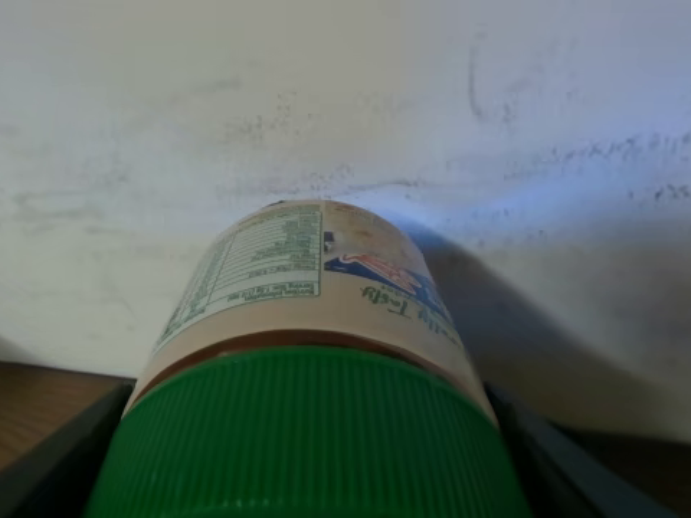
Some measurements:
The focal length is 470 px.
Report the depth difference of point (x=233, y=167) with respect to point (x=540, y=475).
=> Roughly 8.8 centimetres
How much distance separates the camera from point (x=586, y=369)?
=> Roughly 18.6 centimetres
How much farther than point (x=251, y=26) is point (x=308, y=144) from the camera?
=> Roughly 2.2 centimetres
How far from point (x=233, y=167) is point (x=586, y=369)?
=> Roughly 15.2 centimetres
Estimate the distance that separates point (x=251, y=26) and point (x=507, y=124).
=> Roughly 7.2 centimetres
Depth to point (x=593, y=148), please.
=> Roughly 12.4 centimetres
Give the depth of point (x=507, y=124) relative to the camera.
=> Roughly 12.5 centimetres
